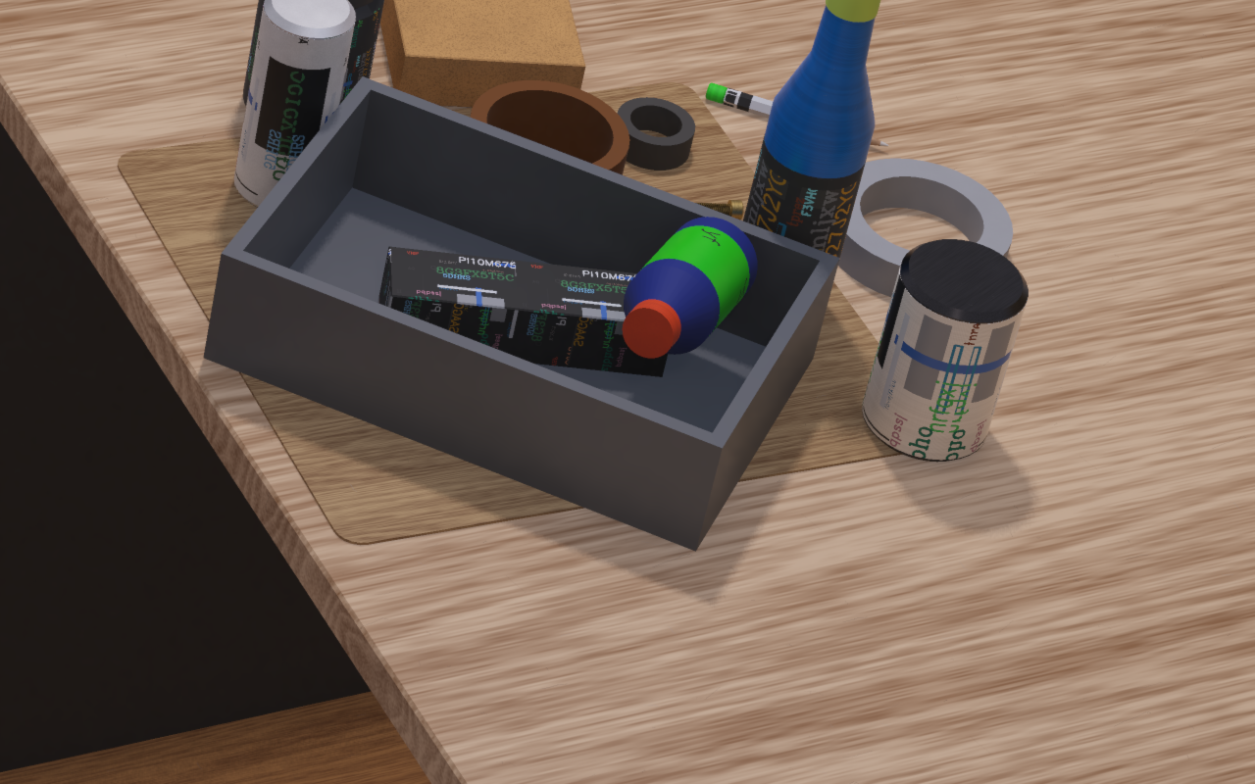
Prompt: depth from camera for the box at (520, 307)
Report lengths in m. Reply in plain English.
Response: Around 2.90 metres.

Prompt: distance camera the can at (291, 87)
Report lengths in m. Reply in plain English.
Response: I'd estimate 2.93 metres.

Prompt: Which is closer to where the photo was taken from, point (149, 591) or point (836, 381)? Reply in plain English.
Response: That's point (836, 381).

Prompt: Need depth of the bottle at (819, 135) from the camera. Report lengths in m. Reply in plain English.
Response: Its depth is about 2.91 metres.

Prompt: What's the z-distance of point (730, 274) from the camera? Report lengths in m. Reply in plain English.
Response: It's about 2.89 metres away.

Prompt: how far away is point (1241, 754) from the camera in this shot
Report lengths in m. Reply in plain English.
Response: I'd say 2.78 metres.

